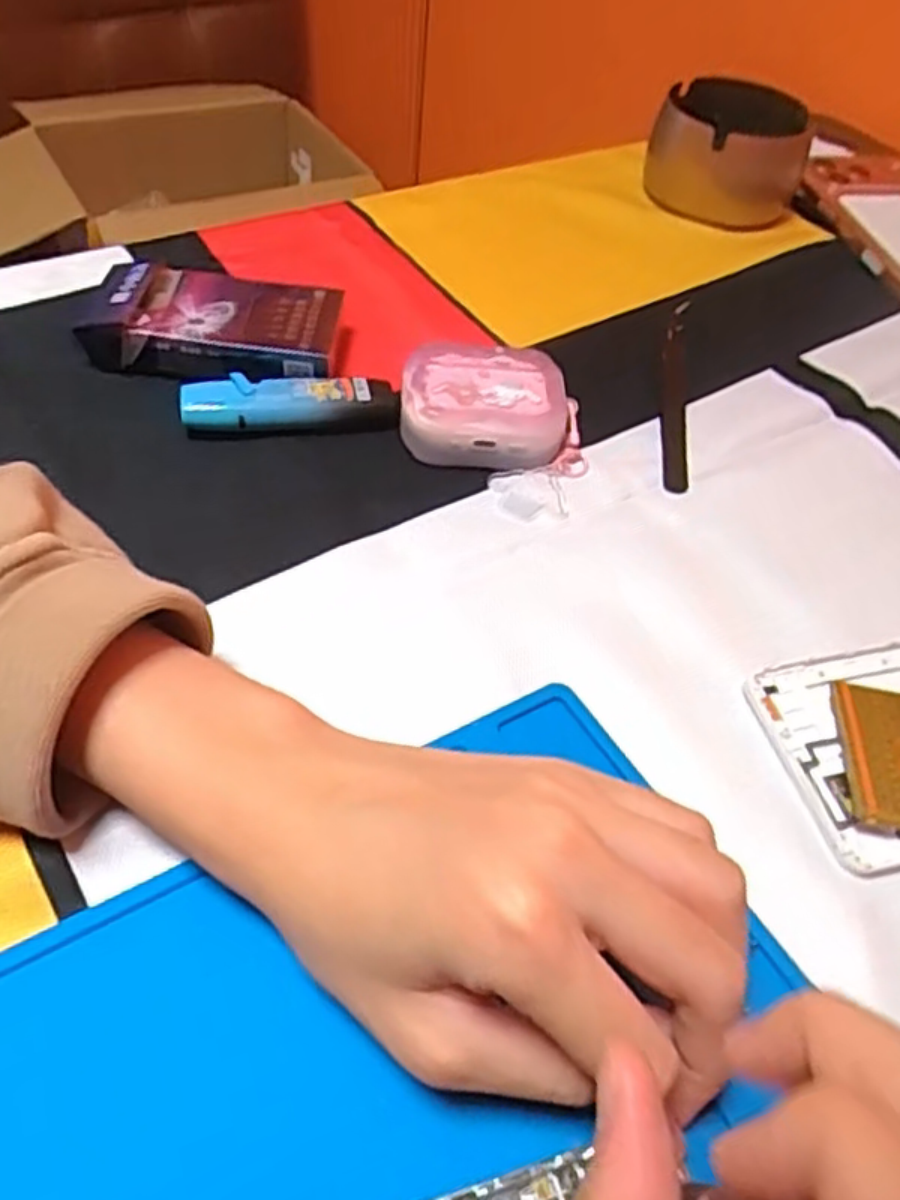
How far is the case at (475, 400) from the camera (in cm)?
36.1
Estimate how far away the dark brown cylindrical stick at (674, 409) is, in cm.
39.7
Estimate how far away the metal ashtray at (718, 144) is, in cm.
51.9
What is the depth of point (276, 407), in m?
0.35
